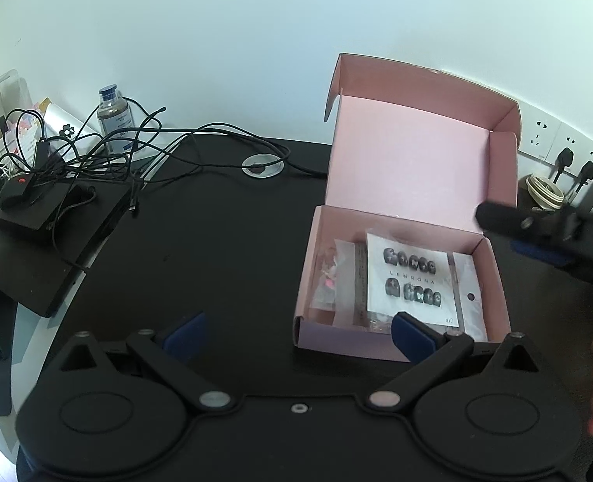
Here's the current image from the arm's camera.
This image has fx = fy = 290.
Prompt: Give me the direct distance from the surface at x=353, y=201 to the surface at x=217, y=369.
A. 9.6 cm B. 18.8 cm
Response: B

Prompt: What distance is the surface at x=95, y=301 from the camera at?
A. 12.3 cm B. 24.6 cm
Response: B

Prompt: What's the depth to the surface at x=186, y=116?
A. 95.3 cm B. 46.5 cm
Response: B

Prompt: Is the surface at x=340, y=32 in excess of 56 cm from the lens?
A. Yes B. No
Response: B

